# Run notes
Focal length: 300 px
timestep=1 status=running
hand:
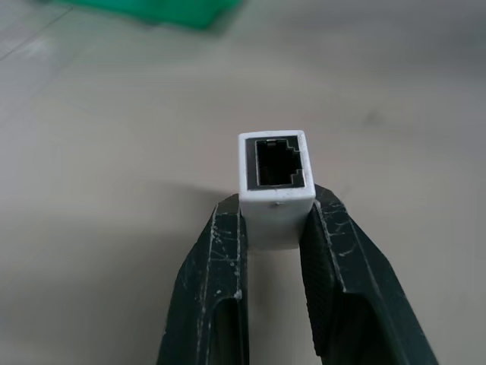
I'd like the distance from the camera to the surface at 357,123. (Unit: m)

0.150 m

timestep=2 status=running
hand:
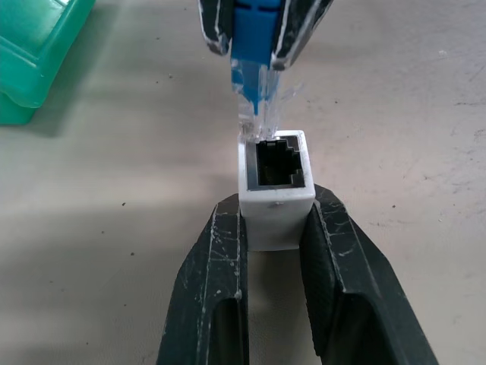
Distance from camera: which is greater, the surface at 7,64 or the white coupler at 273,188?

the surface at 7,64

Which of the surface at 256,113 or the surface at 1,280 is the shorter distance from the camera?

the surface at 256,113

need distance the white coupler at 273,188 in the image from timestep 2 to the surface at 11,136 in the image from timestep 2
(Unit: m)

0.118 m

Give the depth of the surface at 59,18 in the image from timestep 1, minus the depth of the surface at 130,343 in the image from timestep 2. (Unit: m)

0.132 m

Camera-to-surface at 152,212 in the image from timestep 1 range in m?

0.116 m

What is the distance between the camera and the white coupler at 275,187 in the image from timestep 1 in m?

0.076 m

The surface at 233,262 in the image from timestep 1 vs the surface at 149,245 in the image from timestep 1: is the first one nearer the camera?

yes

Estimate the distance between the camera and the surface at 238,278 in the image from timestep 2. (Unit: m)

0.061 m

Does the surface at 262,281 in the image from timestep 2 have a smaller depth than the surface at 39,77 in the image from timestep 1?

yes

